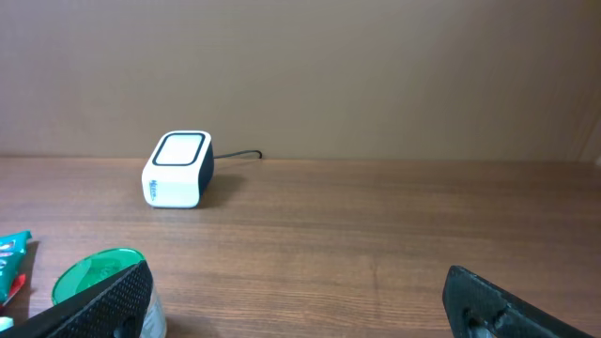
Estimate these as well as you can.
### gripper to the green-lidded jar: go left or go right?
left

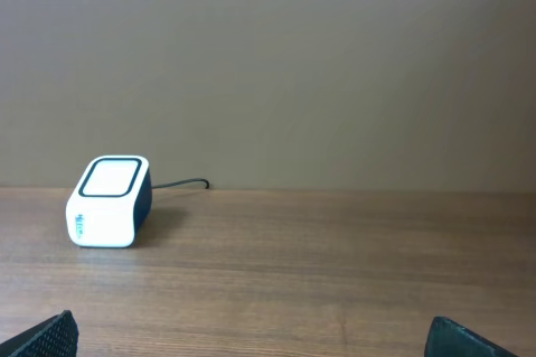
### gripper to the small white scanner: go left or go right?
left

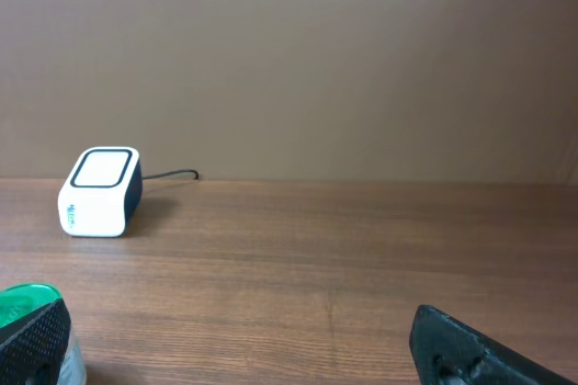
### gripper to the small white scanner: go left or go right?
left

